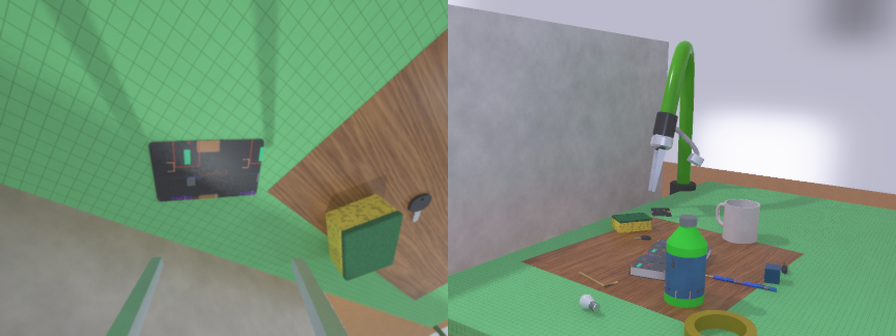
What distance is the sponge at pixel <363, 236> from the camera at (cm)? Round it.

19 cm

As seen in the photo, which lies farther from the camera: the key at pixel <419, 205> or the spot at pixel <241, 300>?

the spot at pixel <241, 300>

Between the spot at pixel <337, 112> and the spot at pixel <367, 191>, which is at greater depth?

the spot at pixel <367, 191>

Report the depth value at the card at pixel <206, 168>. Answer in cm. Round it.

16 cm

